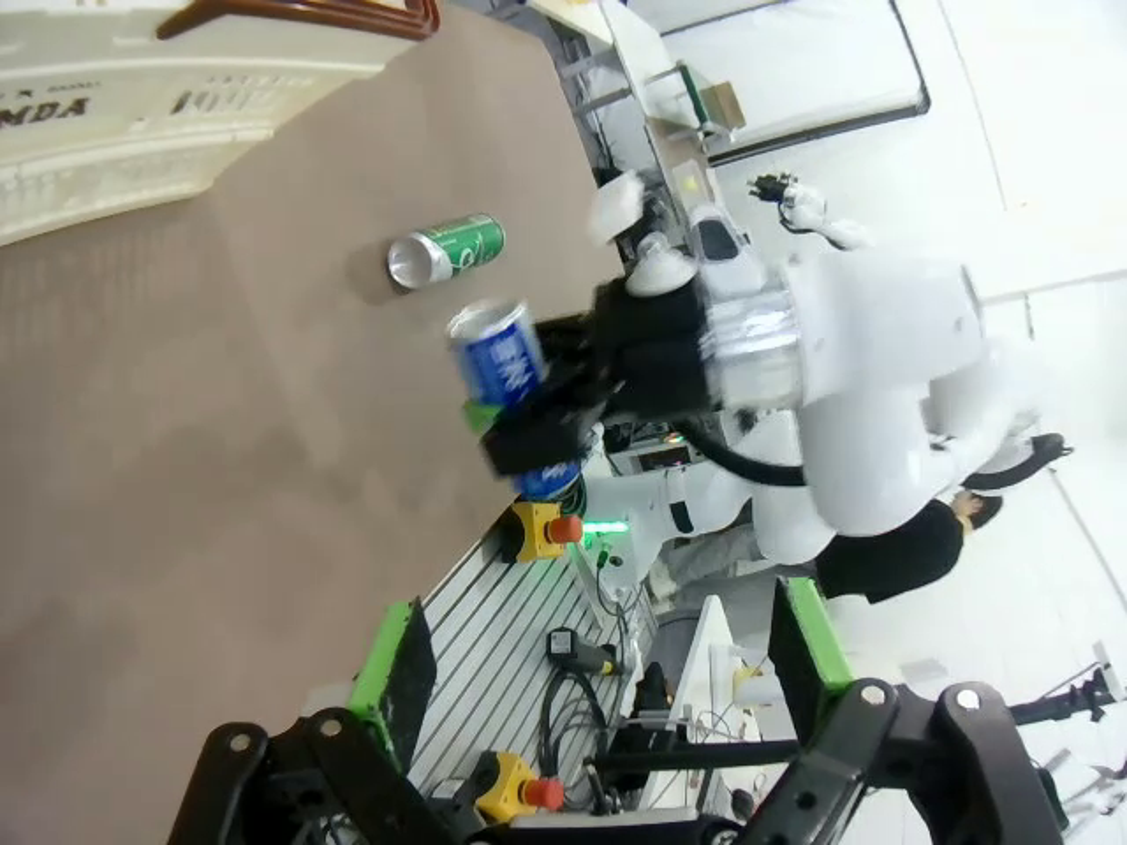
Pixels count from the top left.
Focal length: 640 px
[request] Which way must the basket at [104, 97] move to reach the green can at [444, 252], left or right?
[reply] Right
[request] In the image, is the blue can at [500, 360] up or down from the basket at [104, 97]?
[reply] Down
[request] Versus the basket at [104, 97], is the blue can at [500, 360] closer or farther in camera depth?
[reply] Farther
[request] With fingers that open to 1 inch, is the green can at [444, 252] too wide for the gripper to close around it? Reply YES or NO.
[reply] YES
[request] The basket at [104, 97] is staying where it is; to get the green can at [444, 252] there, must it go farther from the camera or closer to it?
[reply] Closer
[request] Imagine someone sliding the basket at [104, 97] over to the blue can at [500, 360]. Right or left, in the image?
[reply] Right
